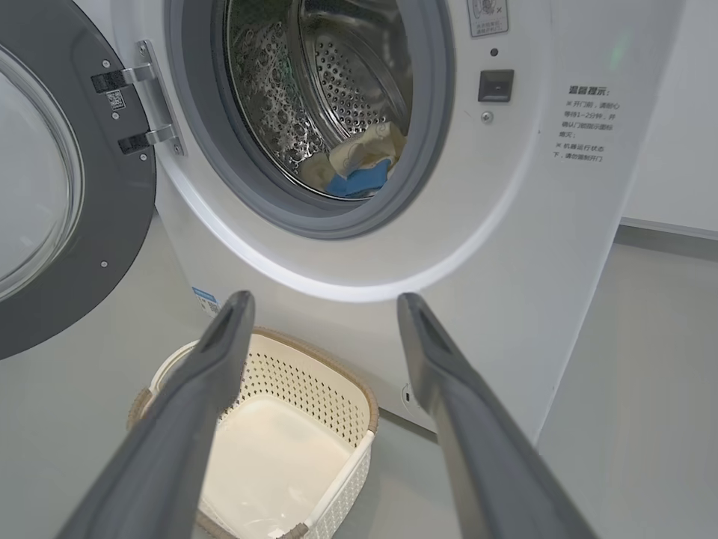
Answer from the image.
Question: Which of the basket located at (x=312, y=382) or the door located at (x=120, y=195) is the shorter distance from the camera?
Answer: door

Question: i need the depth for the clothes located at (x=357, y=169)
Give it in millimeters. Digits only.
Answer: 568

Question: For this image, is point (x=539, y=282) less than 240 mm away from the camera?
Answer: no

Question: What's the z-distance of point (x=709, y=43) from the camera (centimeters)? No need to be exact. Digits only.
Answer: 66

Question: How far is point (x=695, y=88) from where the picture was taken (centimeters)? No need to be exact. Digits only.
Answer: 70

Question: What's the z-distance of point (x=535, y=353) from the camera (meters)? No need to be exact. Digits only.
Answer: 0.38

